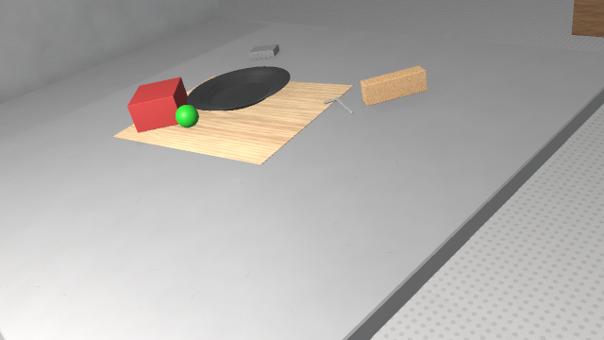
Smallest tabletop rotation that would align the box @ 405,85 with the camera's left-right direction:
11°
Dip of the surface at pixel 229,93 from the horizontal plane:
0°
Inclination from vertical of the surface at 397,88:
0°
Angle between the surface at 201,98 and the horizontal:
22°
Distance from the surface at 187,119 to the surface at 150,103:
7.9 cm
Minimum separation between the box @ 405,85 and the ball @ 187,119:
28.3 cm
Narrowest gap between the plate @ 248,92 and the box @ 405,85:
15.1 cm
